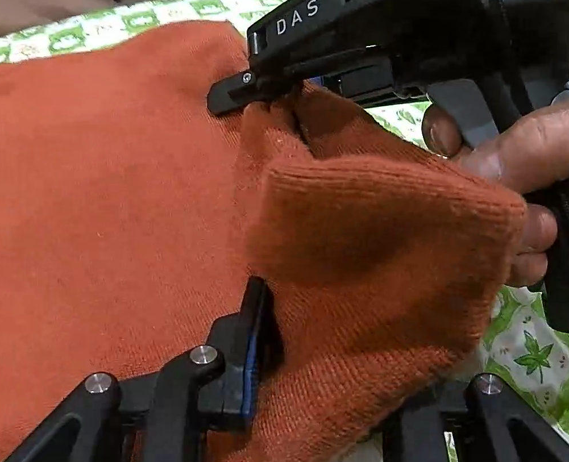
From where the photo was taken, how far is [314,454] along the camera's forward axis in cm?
6.8

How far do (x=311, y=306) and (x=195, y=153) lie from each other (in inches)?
3.82

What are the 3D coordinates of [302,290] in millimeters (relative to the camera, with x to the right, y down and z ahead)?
(5, 15, 89)

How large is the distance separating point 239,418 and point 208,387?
0.42 inches

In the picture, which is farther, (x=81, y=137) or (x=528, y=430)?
(x=81, y=137)

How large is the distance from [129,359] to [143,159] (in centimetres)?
8.8

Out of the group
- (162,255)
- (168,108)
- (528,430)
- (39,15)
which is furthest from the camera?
(39,15)

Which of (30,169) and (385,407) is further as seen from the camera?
(30,169)

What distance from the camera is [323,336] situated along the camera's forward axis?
0.081 meters

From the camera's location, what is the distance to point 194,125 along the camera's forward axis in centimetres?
16.1

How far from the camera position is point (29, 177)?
0.134 metres

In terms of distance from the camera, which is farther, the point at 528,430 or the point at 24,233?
the point at 24,233

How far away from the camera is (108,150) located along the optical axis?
0.485 ft

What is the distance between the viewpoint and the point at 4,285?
10.7 centimetres

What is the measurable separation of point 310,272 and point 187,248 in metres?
0.064

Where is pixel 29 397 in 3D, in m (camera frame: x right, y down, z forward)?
(-0.087, 0.059, 0.087)

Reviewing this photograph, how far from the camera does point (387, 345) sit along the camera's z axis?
7.0 centimetres

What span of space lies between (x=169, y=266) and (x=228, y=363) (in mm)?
61

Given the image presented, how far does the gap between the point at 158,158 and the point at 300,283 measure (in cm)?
9.8

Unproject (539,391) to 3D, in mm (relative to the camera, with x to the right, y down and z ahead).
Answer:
(127, 86, 129)

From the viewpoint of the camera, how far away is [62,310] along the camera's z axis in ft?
0.357

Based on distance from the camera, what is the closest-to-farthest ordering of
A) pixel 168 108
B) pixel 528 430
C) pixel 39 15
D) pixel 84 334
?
1. pixel 528 430
2. pixel 84 334
3. pixel 168 108
4. pixel 39 15

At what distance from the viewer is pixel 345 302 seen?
8.0 centimetres
